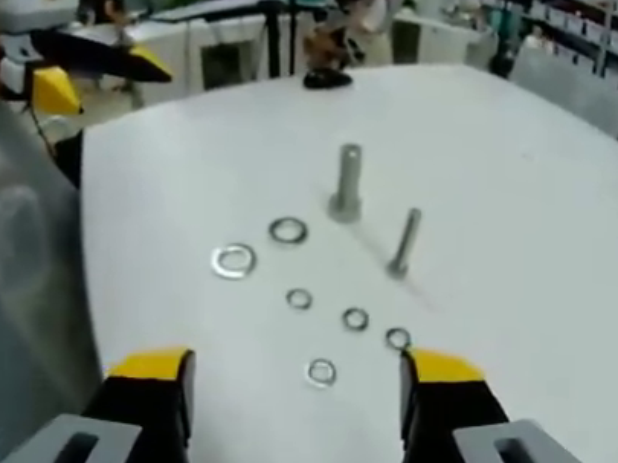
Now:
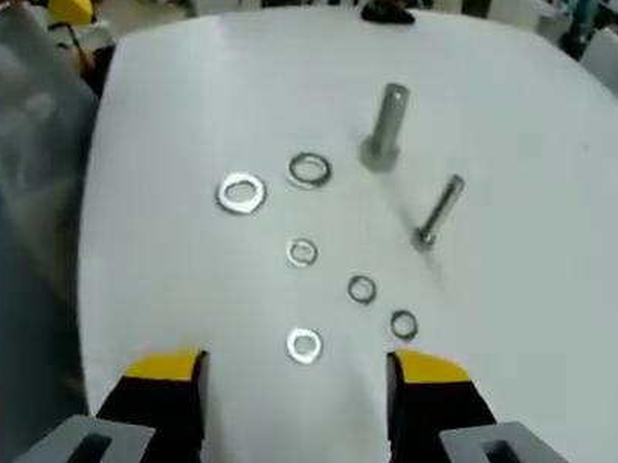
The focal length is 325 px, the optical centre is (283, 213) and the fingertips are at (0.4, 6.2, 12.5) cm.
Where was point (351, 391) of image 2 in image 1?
[362, 408]
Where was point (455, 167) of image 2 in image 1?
[413, 203]
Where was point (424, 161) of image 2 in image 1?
[385, 203]
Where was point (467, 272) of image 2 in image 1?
[442, 287]
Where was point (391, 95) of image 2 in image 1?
[347, 155]
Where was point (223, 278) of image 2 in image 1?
[234, 333]
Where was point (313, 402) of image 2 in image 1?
[333, 421]
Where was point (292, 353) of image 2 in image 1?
[310, 381]
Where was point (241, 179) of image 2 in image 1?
[230, 249]
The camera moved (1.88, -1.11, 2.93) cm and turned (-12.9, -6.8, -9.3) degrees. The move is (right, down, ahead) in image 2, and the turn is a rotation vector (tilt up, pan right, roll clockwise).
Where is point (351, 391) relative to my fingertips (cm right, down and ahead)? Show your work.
Match in image 1: (362, 408)
Lens distortion: too large to triangulate
Depth by eye ≈ 14.4 cm
Right of the camera ≈ 3.5 cm
Down from the camera ≈ 9.1 cm
Offset = (right, down, depth) - fingertips = (3.5, 9.1, 14.4) - (0.4, 6.2, 12.5) = (3.1, 2.9, 1.9) cm
Between the fingers? no
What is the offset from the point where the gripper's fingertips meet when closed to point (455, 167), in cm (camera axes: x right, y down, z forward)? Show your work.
Match in image 1: (413, 203)
Lens distortion: too large to triangulate
Depth by eye ≈ 24.8 cm
Right of the camera ≈ 14.7 cm
Down from the camera ≈ -3.9 cm
Offset = (right, down, depth) - fingertips = (14.7, -3.9, 24.8) - (0.4, 6.2, 12.5) = (14.3, -10.1, 12.3) cm
Between the fingers? no
